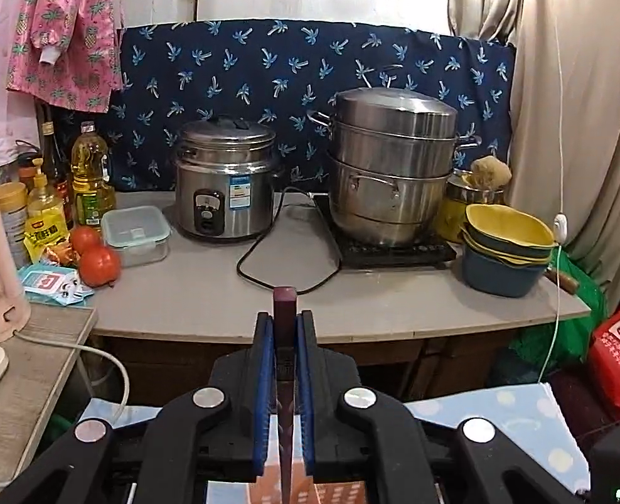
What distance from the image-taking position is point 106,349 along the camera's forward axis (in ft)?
2.471

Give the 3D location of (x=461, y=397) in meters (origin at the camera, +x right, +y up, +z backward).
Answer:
(0.248, -0.239, -0.566)

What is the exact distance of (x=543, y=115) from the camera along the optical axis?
0.929 m

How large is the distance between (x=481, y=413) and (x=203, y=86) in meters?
1.008

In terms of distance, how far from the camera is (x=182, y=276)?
0.760 meters

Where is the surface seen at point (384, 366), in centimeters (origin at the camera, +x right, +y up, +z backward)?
(20.7, -31.5, -101.5)

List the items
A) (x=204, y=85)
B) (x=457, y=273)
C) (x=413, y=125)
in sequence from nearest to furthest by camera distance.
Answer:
(x=413, y=125)
(x=457, y=273)
(x=204, y=85)

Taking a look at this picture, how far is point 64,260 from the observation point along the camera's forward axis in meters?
0.686

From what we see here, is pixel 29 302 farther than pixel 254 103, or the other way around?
pixel 254 103

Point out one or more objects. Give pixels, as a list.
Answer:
- dark chopstick (285, 418)

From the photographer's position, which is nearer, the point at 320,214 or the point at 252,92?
the point at 252,92

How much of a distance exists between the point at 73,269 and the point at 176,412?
73.0cm

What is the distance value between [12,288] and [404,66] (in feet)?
3.535

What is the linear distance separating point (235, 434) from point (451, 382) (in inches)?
40.52

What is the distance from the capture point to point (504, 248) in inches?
28.37

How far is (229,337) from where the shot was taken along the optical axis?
0.628 metres

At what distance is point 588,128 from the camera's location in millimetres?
927

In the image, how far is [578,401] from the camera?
0.845 metres
